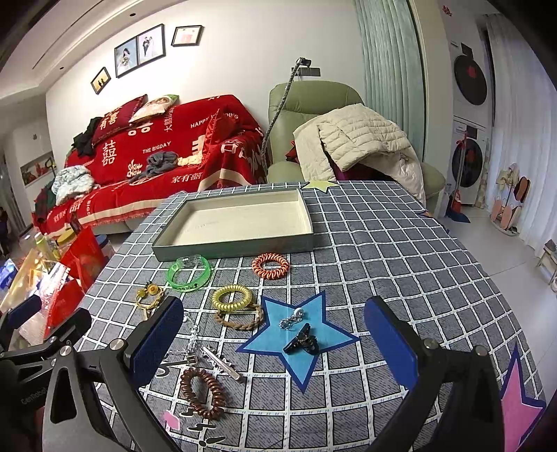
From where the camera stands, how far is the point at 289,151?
1.224 meters

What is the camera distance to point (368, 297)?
26.1 cm

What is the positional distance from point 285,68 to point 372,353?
2.085 meters

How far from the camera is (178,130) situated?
1.551m

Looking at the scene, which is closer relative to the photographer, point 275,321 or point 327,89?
point 275,321

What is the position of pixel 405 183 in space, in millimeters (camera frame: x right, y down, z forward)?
(563, -230, 764)

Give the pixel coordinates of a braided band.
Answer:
(238,318)

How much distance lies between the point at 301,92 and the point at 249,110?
61.5 centimetres

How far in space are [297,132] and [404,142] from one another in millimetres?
537

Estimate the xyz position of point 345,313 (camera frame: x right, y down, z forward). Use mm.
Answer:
(92, 95, 247)

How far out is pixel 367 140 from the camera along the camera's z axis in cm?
70.8

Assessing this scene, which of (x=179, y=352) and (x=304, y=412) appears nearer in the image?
(x=304, y=412)

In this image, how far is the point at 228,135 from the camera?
4.242ft

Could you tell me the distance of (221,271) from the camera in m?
0.337

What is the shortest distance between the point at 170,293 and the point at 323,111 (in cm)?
147.2

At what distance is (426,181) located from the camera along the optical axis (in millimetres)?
829

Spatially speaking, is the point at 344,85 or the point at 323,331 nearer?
the point at 323,331

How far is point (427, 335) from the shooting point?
192 millimetres
